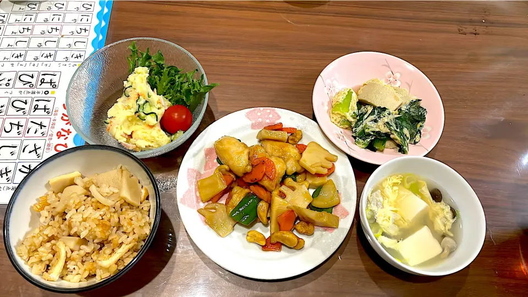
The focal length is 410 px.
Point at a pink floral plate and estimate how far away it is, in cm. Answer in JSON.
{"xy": [235, 241], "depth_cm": 43.9}
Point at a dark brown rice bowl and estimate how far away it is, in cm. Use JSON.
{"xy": [38, 189], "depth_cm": 40.2}
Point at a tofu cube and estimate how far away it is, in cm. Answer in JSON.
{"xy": [419, 247], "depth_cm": 41.5}
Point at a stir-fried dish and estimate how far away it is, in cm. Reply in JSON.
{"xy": [271, 187], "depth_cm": 45.1}
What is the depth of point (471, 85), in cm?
58.0
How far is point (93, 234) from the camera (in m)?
0.383
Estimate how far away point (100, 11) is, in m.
0.603
